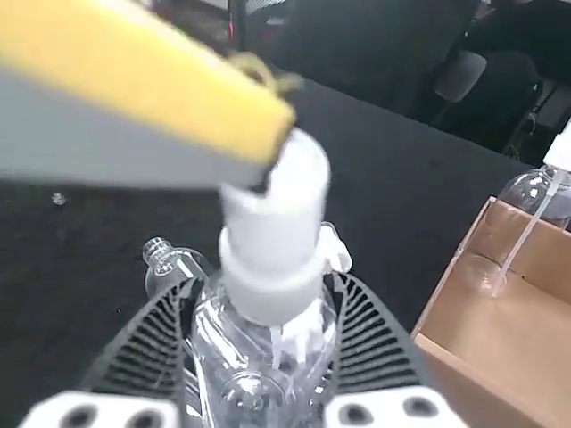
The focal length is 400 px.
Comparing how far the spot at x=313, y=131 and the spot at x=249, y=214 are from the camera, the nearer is the spot at x=249, y=214.
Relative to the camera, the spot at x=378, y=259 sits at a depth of 299 mm.
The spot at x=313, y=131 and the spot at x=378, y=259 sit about 152 mm from each other.
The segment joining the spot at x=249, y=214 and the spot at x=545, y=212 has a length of 223 mm.
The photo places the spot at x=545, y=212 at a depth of 238 mm.
